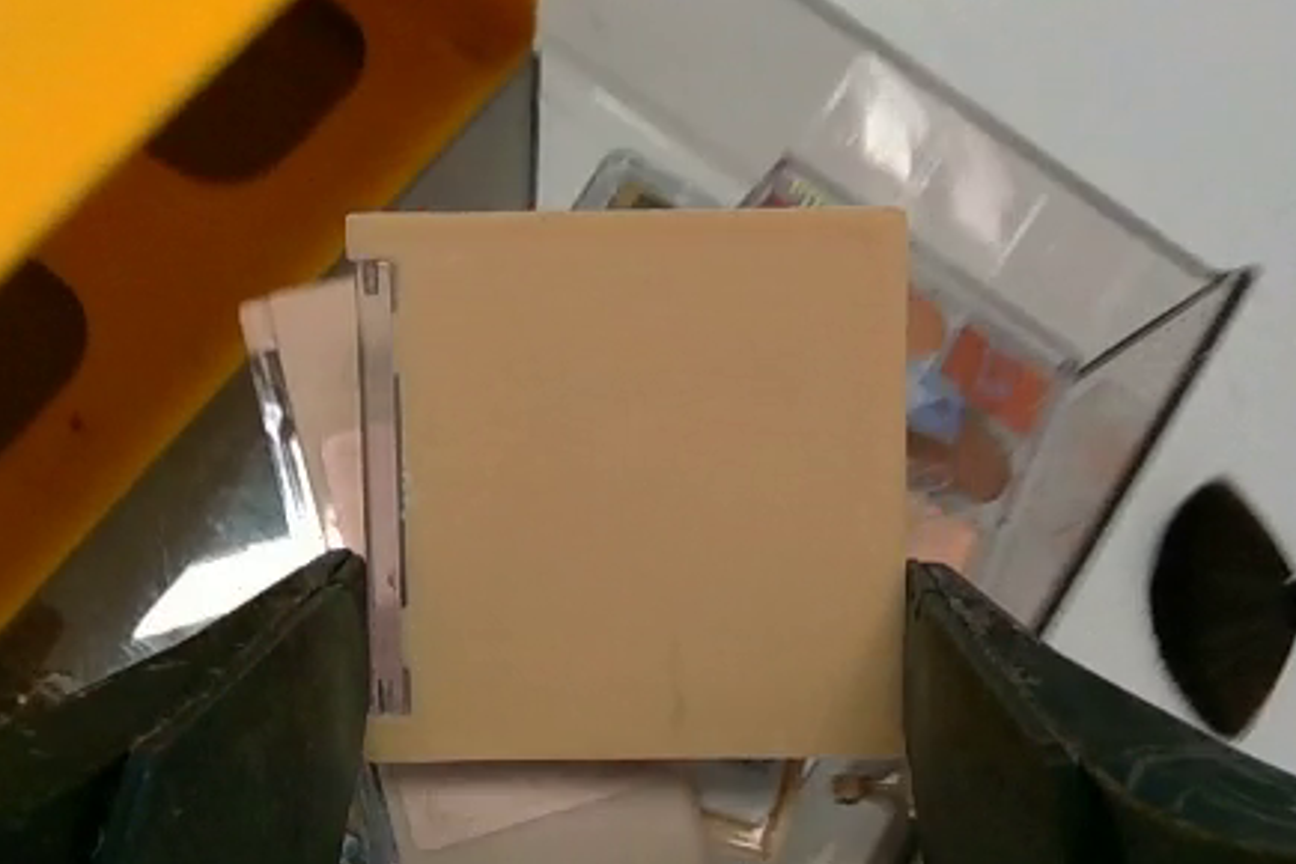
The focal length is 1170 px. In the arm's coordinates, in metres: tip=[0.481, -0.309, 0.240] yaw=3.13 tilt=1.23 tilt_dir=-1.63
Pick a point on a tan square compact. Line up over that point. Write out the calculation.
Tan square compact: at (645, 475)
Going straight down, the gripper lands at: (638, 586)
Offset right in the image ≈ 0.000 m
Offset up in the image ≈ 0.010 m
Image right, in the arm's axes = (cos(yaw), sin(yaw)) = (cos(3.13), sin(3.13)) = (-1.000, 0.012)
Image up, in the arm's axes = (-sin(yaw), cos(yaw)) = (-0.012, -1.000)
Move = offset right × image right + offset up × image up = 0.000 × (-1.000, 0.012) + 0.010 × (-0.012, -1.000) = (0.000, -0.010) m
New position = tip + move = (0.481, -0.309) + (0.000, -0.010) = (0.481, -0.319) m
Distance to move = √(0.000² + (-0.010)²) = 0.010 m
Already lined up (within 0.02 m)? 0.010 < 0.02, so yes
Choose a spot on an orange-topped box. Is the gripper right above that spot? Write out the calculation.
Orange-topped box: at (78, 58)
Going straight down, the gripper lands at: (638, 586)
Offset right in the image ≈ -0.074 m
Offset up in the image ≈ 0.061 m
Image right, in the arm's axes = (cos(yaw), sin(yaw)) = (cos(3.13), sin(3.13)) = (-1.000, 0.012)
Image up, in the arm's axes = (-sin(yaw), cos(yaw)) = (-0.012, -1.000)
Move = offset right × image right + offset up × image up = -0.074 × (-1.000, 0.012) + 0.061 × (-0.012, -1.000) = (0.073, -0.062) m
New position = tip + move = (0.481, -0.309) + (0.073, -0.062) = (0.554, -0.371) m
Distance to move = √(0.073² + (-0.062)²) = 0.096 m
Lined up (within 0.02 m)? 0.096 ≥ 0.02, so no
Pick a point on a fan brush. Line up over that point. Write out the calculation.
Fan brush: at (1223, 600)
Going straight down, the gripper lands at: (638, 586)
Offset right in the image ≈ 0.211 m
Offset up in the image ≈ 0.050 m
Image right, in the arm's axes = (cos(yaw), sin(yaw)) = (cos(3.13), sin(3.13)) = (-1.000, 0.012)
Image up, in the arm's axes = (-sin(yaw), cos(yaw)) = (-0.012, -1.000)
Move = offset right × image right + offset up × image up = 0.211 × (-1.000, 0.012) + 0.050 × (-0.012, -1.000) = (-0.212, -0.047) m
New position = tip + move = (0.481, -0.309) + (-0.212, -0.047) = (0.269, -0.356) m
Distance to move = √((-0.212)² + (-0.047)²) = 0.217 m
Already lined up (within 0.02 m)? 0.217 ≥ 0.02, so no
